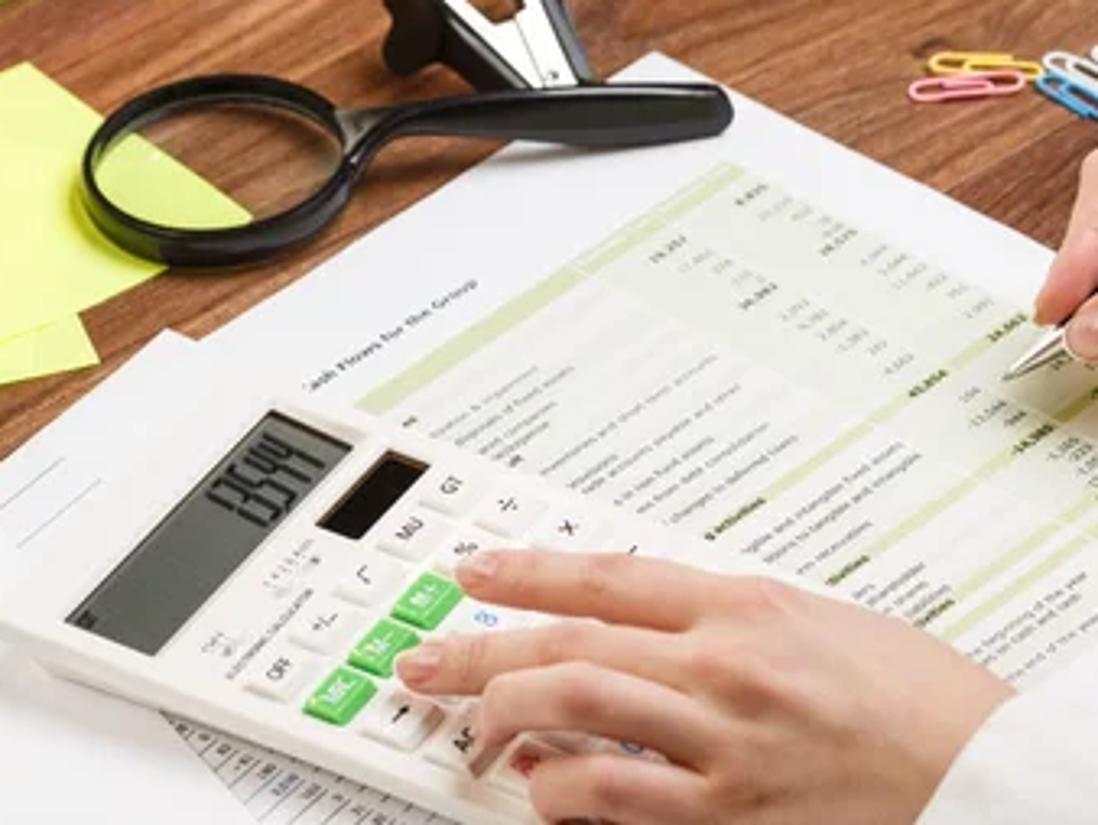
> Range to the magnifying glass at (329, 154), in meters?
About 0.90 meters.
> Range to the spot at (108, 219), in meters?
About 0.87 meters.
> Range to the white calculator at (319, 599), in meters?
About 0.78 meters.
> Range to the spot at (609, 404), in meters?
About 0.84 meters.
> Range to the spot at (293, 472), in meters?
About 0.80 meters.
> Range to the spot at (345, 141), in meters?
About 0.89 meters.
